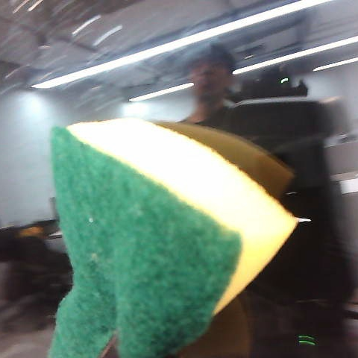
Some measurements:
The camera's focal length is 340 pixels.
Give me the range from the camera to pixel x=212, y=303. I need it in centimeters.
~8.3 cm

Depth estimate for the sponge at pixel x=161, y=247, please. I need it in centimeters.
~8.3 cm

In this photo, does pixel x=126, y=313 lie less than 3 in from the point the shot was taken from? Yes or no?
No

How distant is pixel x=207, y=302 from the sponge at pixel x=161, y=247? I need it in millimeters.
~17 mm

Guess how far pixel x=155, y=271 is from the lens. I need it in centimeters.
~8.4 cm

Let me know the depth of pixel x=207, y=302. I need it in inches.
~3.3 in

